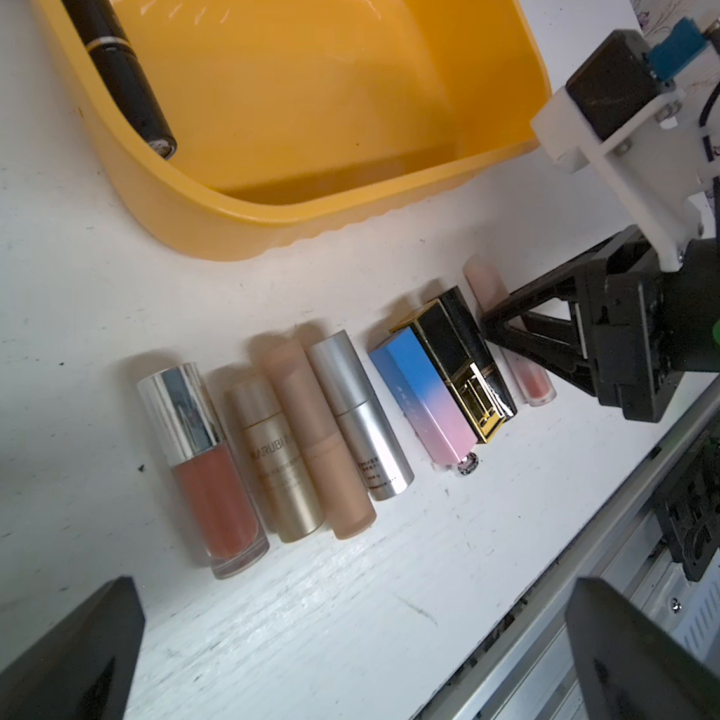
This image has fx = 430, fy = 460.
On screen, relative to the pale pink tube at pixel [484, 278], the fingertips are lower.
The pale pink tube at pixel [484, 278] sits 8.6 inches from the gripper's fingertips.
